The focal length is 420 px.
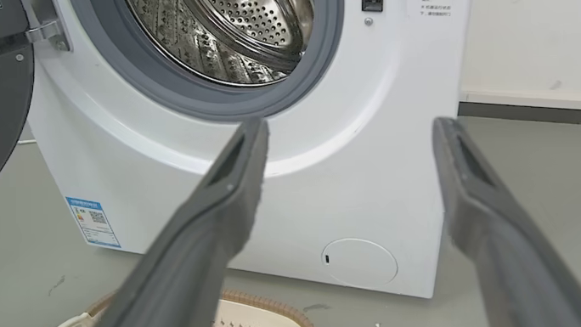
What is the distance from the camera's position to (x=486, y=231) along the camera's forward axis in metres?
0.08

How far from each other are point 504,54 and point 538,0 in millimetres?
146

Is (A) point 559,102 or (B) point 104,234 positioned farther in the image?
(A) point 559,102

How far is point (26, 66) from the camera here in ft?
1.77

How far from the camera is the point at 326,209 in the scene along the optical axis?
1.943ft

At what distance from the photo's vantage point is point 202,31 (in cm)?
81.8

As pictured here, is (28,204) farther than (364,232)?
Yes

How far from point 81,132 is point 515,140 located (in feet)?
3.02

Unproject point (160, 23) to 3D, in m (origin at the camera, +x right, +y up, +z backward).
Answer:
(-0.242, 0.261, -0.779)

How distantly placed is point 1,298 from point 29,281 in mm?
46

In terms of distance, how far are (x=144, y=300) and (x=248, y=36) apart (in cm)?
84.4

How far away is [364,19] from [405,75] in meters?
0.07

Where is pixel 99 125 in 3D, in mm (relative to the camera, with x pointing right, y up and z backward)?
(-268, 57, -621)

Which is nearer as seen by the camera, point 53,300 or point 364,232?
point 364,232

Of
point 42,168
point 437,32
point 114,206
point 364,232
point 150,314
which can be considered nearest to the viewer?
point 150,314

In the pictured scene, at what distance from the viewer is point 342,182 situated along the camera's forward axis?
21.76 inches

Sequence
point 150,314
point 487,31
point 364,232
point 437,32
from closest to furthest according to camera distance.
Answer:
point 150,314 → point 437,32 → point 364,232 → point 487,31

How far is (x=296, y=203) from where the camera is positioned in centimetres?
60.1

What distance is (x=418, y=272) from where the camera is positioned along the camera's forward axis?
62.5cm

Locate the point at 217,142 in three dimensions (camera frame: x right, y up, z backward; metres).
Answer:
(-0.099, 0.031, -0.588)

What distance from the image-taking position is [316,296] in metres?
0.72

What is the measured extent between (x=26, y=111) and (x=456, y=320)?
670 mm

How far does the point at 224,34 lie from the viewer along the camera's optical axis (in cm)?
83.0
